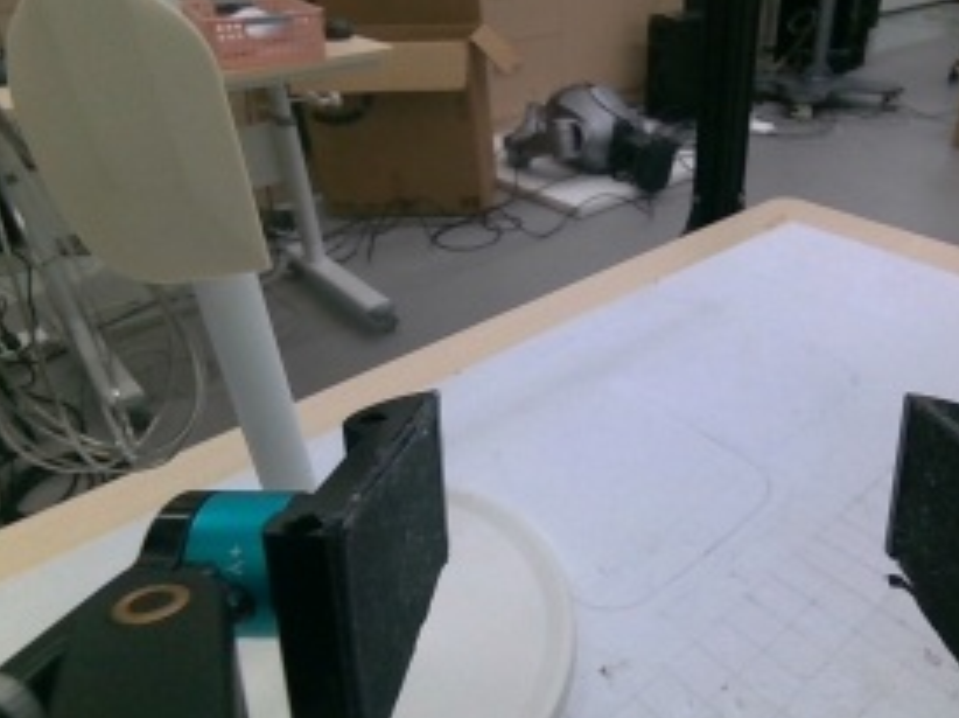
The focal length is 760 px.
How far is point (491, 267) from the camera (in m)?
2.10
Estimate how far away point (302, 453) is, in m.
0.27
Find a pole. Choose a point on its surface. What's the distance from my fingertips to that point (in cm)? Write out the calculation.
Where the fingertips would meet: at (665, 451), depth ≈ 11.2 cm
Pole: at (246, 366), depth ≈ 24.4 cm
Ahead = object depth − fingertip depth = 24.4 − 11.2 = 13.2 cm
Right of the fingertips ≈ -12.2 cm
Down from the fingertips ≈ -2.0 cm
Total distance = √(ahead² + right² + down²) = √(13.2² + (-12.2)² + (-2.0)²) = 18.1 cm
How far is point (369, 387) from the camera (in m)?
0.54
